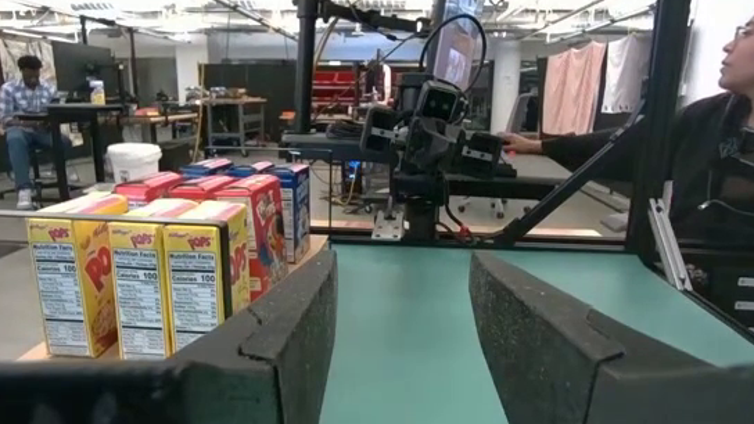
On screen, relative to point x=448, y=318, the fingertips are higher.
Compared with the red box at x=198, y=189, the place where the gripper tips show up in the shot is lower.
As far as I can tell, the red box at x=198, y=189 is 45 cm from the camera.
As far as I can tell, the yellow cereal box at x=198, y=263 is 33 cm from the camera.
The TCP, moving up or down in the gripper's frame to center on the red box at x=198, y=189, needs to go 10 cm down.
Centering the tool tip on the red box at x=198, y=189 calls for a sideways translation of 18 cm to the left.
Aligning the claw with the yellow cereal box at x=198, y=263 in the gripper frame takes 13 cm to the left and 11 cm down.
